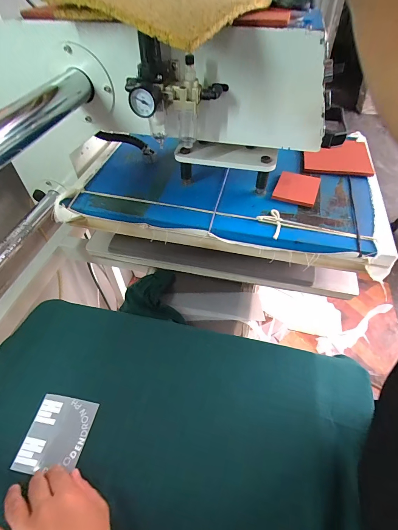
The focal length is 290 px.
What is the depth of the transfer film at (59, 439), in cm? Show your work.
Edges: (64, 396), (32, 475)
Physical size ≈ 11.9 cm
Size in pixels = √((64 - 32)² + (475 - 396)²) = 85 px
Distance = focal length × physical size / size in pixels = 290 × 11.9 / 85 = 40.6 cm
